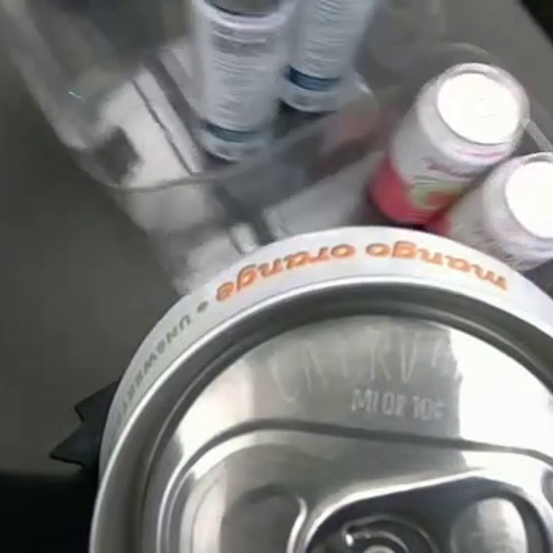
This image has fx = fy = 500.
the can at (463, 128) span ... 5 inches
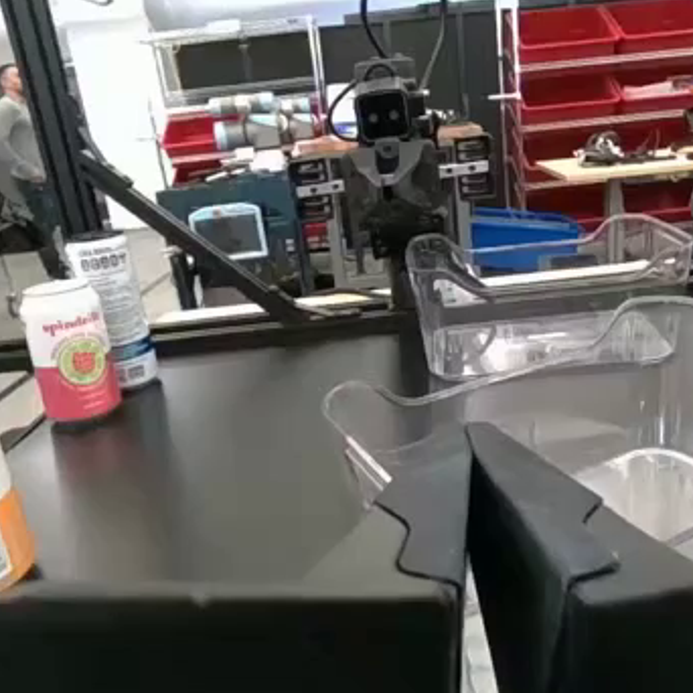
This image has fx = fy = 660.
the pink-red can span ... 5 inches
